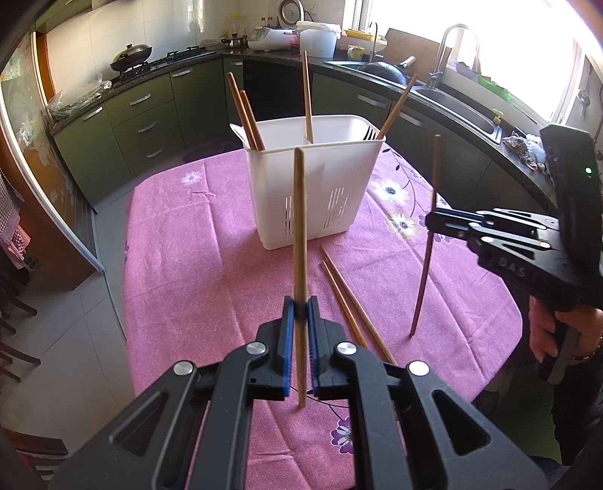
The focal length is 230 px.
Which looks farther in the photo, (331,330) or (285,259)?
(285,259)

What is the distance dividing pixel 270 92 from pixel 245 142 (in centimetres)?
121.4

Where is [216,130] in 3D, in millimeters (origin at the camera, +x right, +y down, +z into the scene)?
(-664, -948, 1623)

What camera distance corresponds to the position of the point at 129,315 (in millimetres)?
240

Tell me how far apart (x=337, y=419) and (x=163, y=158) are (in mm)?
1864

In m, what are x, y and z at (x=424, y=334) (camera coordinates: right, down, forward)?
(0.164, 0.113, 0.254)

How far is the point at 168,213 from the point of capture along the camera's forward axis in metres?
0.34

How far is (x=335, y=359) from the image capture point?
0.250 ft

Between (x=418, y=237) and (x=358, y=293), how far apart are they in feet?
0.51

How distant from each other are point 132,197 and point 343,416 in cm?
50.2

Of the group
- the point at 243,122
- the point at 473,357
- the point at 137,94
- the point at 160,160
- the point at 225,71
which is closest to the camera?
the point at 243,122

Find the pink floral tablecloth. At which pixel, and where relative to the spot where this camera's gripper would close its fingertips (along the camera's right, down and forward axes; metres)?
[188, 264], offset (-0.152, -0.012, 0.164)

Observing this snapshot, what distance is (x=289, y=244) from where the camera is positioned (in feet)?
1.04

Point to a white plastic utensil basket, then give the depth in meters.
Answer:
(316, 196), 0.252 meters

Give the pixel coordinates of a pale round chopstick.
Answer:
(299, 226)

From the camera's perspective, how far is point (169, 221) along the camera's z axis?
0.34 metres

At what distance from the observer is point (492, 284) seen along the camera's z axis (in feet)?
0.98

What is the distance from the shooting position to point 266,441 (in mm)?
178

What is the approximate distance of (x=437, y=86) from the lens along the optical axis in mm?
830

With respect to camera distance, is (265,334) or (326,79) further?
(326,79)
